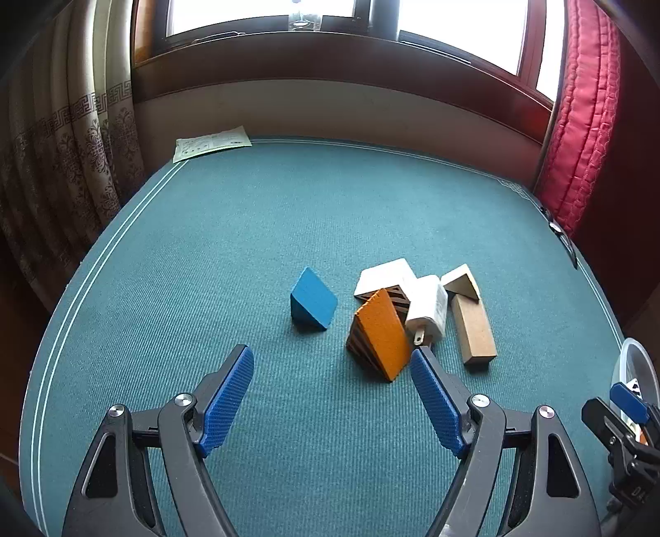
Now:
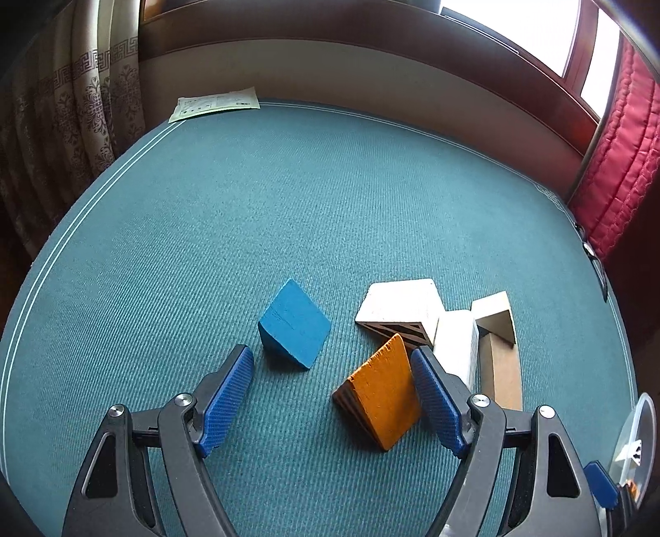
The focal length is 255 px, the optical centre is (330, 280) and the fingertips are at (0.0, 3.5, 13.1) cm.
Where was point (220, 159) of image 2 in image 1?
[230, 191]
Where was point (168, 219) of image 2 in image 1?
[199, 241]
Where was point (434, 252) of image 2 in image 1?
[407, 245]
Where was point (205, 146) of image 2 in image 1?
[213, 180]
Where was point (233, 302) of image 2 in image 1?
[264, 292]
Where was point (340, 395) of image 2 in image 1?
[351, 338]
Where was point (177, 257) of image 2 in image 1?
[214, 267]
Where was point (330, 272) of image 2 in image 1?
[331, 265]
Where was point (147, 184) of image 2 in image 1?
[170, 215]
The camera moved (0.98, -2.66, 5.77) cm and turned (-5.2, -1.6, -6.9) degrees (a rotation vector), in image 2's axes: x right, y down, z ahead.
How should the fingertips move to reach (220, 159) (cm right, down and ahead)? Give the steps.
Match in image 1: (230, 191)
Lens distortion: too large to triangulate
Depth ≈ 21.8 cm
Right of the camera ≈ -11.0 cm
Down from the camera ≈ -12.1 cm
From the fingertips = (right, down, depth) - fingertips = (-11.0, -12.1, 21.8) - (0.0, 3.5, 13.1) = (-11.0, -15.6, 8.7) cm
Would the fingertips close on that exact spot? no
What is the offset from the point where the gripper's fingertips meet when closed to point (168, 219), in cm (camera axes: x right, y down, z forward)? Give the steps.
Match in image 1: (199, 241)
Lens distortion: too large to triangulate
Depth ≈ 16.5 cm
Right of the camera ≈ -12.5 cm
Down from the camera ≈ -4.7 cm
From the fingertips = (right, down, depth) - fingertips = (-12.5, -4.7, 16.5) - (0.0, 3.5, 13.1) = (-12.5, -8.2, 3.4) cm
Would the fingertips close on that exact spot? no
